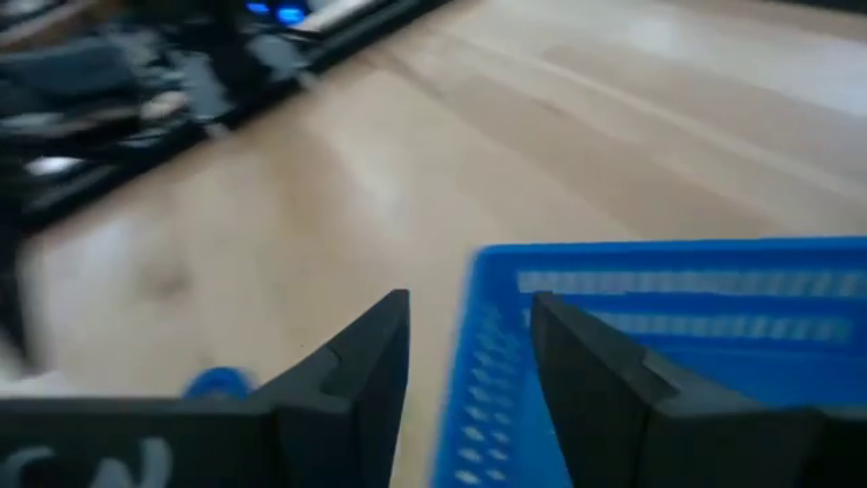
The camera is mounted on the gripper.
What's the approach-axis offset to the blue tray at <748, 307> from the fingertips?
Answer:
around 2.0 inches
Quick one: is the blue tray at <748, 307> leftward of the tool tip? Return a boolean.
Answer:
false
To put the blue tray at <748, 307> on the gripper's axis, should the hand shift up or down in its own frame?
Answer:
down
